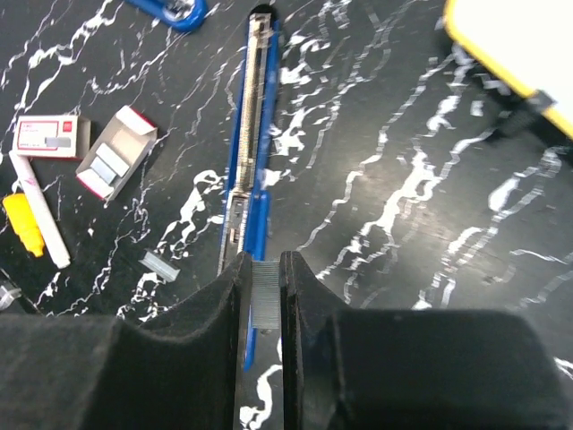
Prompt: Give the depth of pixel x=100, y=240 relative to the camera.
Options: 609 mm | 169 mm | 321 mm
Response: 321 mm

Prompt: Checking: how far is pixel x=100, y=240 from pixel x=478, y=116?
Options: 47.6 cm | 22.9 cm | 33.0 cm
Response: 33.0 cm

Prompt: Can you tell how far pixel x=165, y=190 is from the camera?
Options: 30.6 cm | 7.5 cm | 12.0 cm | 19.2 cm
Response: 30.6 cm

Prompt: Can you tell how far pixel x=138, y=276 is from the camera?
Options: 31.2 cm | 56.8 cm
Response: 31.2 cm

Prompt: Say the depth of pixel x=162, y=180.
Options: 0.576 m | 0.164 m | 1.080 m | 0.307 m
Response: 0.307 m

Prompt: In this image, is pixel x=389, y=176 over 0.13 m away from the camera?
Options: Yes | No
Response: Yes

